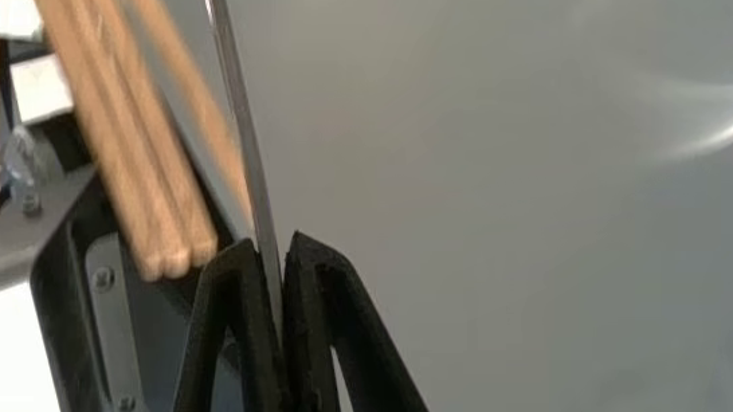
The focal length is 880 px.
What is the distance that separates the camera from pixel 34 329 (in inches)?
15.52

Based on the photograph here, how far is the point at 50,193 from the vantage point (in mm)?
413

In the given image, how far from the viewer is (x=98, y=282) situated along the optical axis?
1.327ft

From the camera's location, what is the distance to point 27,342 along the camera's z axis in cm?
39.6

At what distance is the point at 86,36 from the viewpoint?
216mm

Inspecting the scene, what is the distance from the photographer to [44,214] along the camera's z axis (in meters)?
0.400
